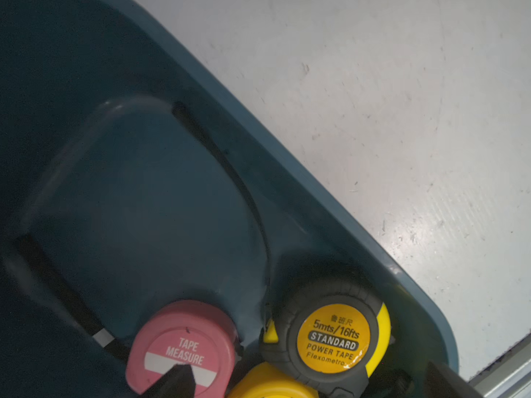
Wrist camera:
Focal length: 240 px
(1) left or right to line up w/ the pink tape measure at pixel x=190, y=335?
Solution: Pretty sure it's left.
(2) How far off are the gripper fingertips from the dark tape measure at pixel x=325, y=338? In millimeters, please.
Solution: approx 39mm
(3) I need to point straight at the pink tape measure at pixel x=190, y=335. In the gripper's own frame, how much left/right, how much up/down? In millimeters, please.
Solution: It's 57mm to the left and 25mm down in the gripper's frame.
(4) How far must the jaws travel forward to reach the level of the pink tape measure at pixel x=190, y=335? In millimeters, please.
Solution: 35mm ahead.
